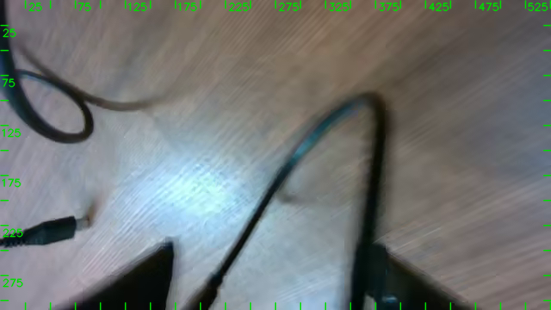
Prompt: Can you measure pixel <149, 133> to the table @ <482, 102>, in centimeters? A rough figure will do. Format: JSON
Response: {"value_cm": 19}

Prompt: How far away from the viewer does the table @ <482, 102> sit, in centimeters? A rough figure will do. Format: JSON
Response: {"value_cm": 12}

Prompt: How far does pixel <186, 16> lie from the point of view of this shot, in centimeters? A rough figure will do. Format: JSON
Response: {"value_cm": 16}

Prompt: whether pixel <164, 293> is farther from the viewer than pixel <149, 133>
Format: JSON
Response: {"value": false}

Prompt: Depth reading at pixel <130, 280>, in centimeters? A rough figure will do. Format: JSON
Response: {"value_cm": 7}

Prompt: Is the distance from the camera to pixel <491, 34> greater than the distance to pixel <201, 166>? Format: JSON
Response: {"value": false}

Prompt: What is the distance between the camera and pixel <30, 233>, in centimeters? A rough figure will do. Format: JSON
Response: {"value_cm": 20}

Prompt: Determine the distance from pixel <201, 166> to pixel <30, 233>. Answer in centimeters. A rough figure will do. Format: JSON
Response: {"value_cm": 14}

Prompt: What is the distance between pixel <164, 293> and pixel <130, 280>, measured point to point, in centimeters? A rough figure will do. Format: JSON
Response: {"value_cm": 2}

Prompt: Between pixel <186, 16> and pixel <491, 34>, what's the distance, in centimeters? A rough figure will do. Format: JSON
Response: {"value_cm": 15}

